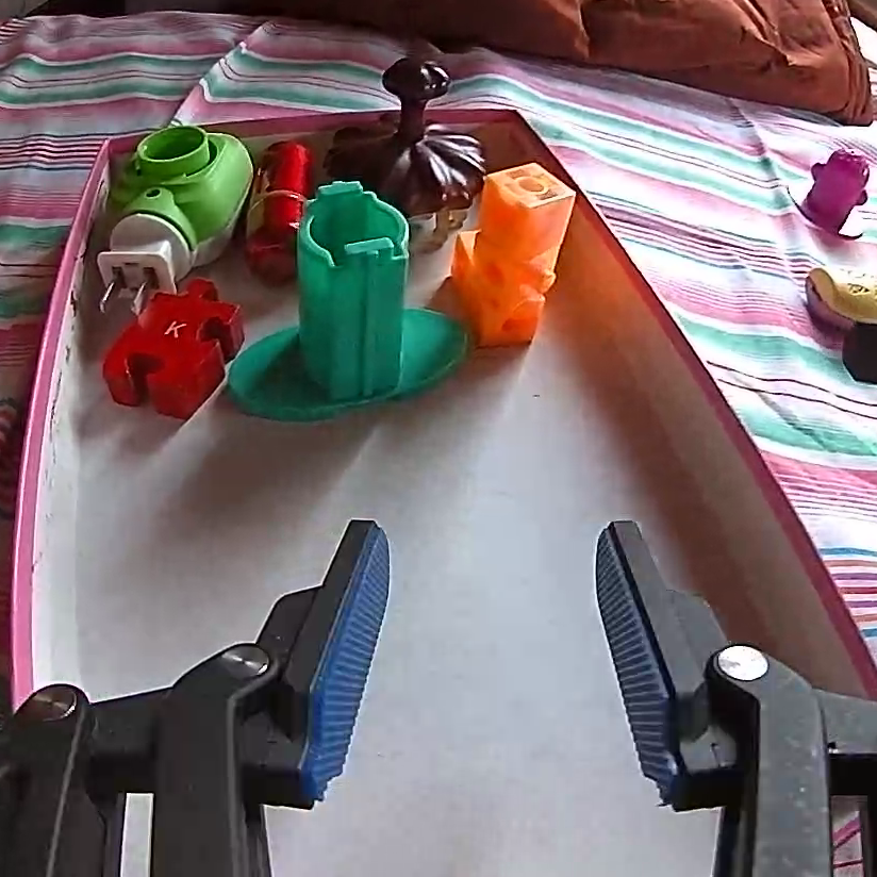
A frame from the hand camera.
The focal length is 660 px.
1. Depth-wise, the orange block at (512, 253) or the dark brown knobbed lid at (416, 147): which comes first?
The orange block.
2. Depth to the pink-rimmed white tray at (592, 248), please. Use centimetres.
23.6 centimetres.
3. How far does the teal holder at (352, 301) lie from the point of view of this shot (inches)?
6.4 inches.
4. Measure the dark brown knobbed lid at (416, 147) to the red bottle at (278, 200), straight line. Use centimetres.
5.5 centimetres.
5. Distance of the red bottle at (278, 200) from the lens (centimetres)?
21.9 centimetres.
